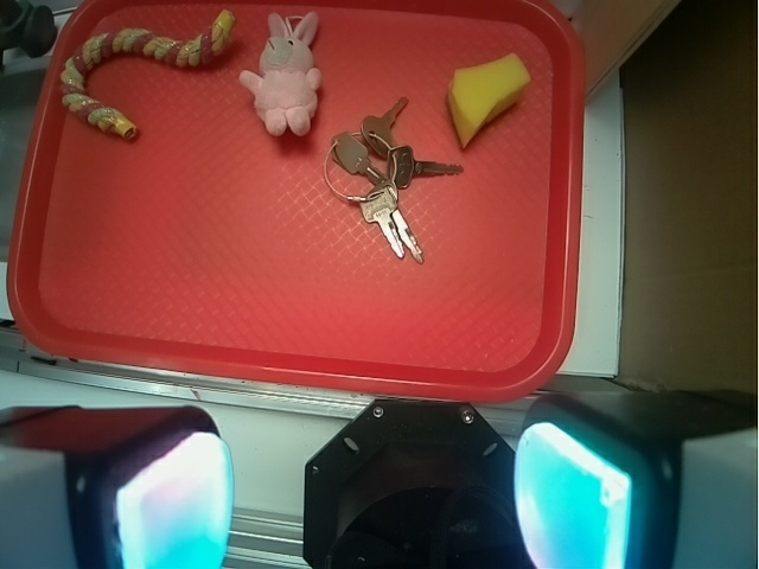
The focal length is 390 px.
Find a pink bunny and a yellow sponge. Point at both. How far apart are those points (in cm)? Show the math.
Pink bunny: pixel (285, 85), depth ≈ 26.0 cm
Yellow sponge: pixel (486, 95), depth ≈ 25.6 cm
Gap in the image plane ≈ 13.6 cm
Depth gap = 26.0 - 25.6 = 0.4 cm
Straight-line distance = √(gap in the image plane² + depth gap²) = √(13.6² + 0.4²) = 13.6 cm
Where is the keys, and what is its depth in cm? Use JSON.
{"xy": [382, 178], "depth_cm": 28.0}
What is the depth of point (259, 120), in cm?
28.8
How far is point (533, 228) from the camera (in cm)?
27.8
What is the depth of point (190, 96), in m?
0.29
